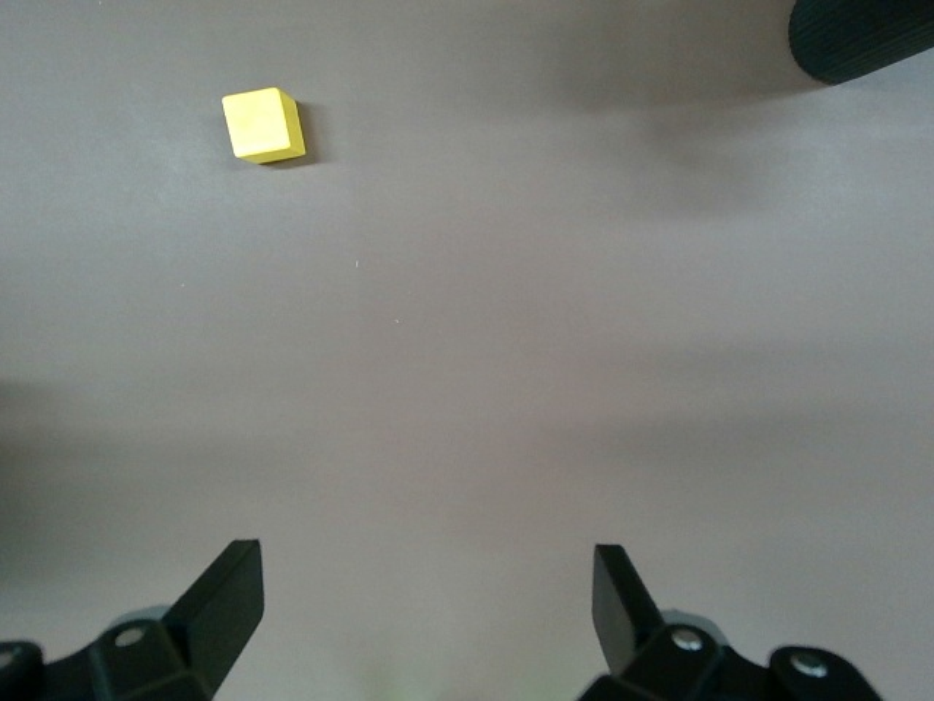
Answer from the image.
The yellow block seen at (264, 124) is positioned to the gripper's left.
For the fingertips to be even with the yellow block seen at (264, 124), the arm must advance 0.334 meters.
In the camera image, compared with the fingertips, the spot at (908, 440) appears higher.
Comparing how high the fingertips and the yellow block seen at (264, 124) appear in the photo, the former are lower.
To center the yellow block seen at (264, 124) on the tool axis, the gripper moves 0.158 meters left and 0.213 meters up.
